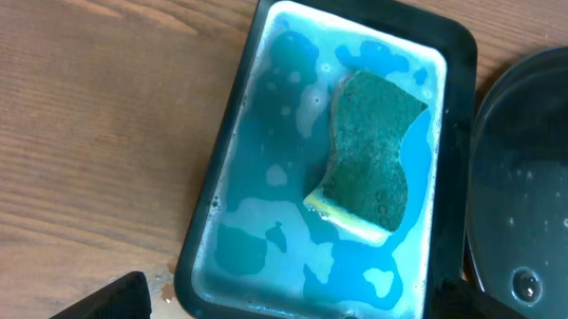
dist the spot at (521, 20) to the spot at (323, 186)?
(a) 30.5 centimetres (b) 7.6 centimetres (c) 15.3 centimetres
(a) 30.5 centimetres
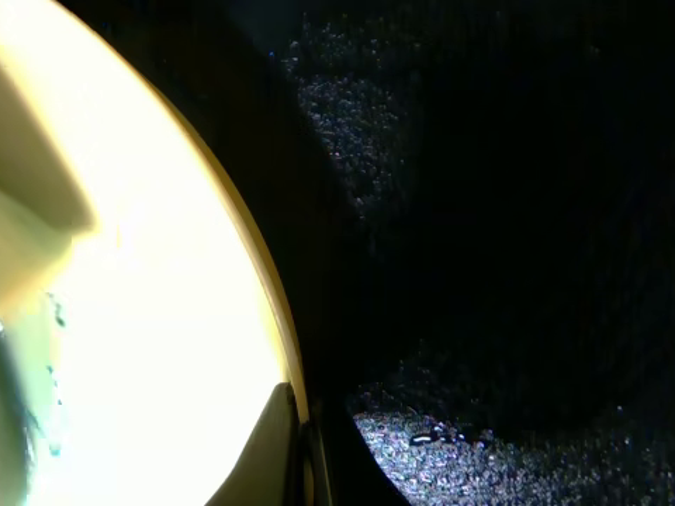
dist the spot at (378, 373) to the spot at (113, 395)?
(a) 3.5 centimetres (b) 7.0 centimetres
(b) 7.0 centimetres
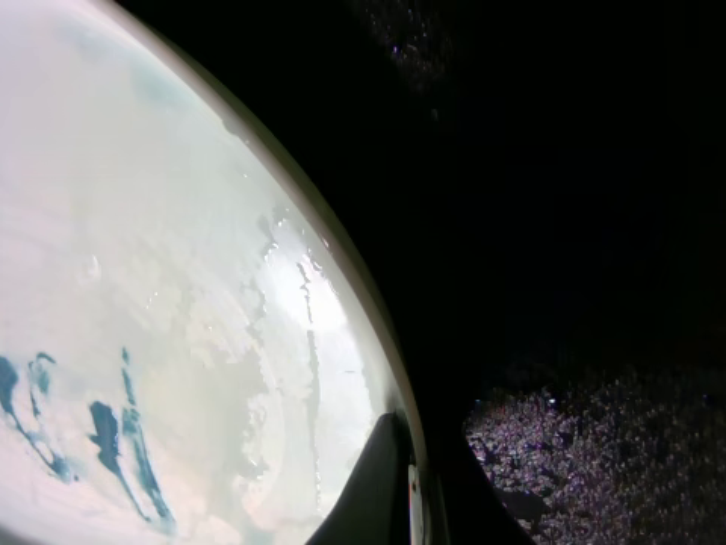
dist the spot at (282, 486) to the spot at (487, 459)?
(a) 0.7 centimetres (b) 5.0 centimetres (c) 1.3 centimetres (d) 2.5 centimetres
(b) 5.0 centimetres
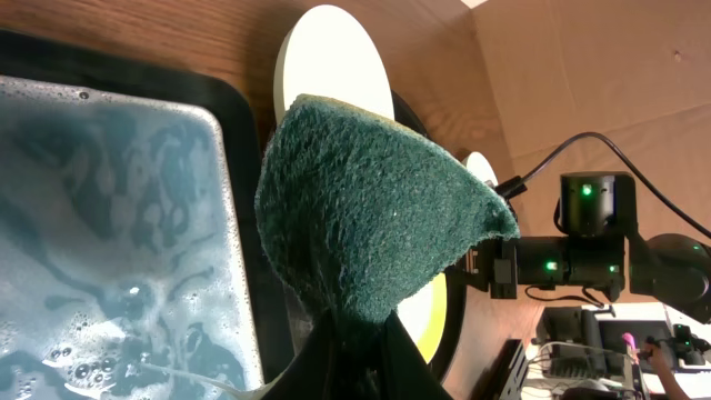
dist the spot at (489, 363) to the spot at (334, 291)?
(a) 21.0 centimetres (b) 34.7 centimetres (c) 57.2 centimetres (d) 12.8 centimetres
(c) 57.2 centimetres
